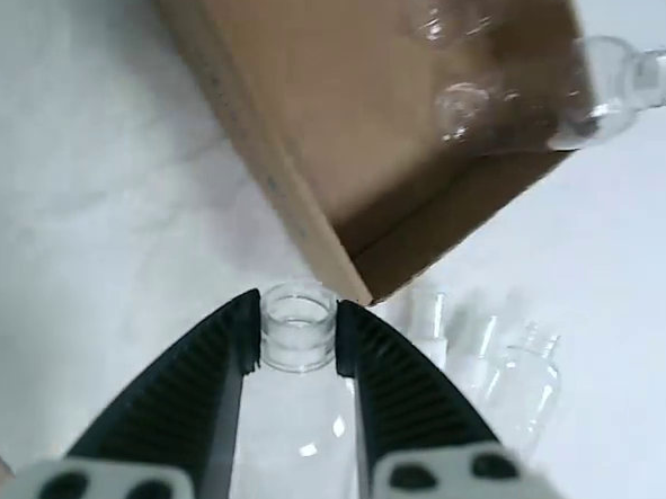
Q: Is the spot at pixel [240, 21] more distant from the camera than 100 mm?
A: yes
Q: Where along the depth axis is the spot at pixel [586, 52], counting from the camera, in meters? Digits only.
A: 0.219
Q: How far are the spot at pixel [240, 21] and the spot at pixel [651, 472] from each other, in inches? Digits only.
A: 15.7
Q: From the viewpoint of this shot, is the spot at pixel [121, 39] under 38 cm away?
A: yes
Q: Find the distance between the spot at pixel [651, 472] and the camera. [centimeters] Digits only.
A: 36.2
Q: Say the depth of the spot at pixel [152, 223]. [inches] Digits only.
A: 9.5
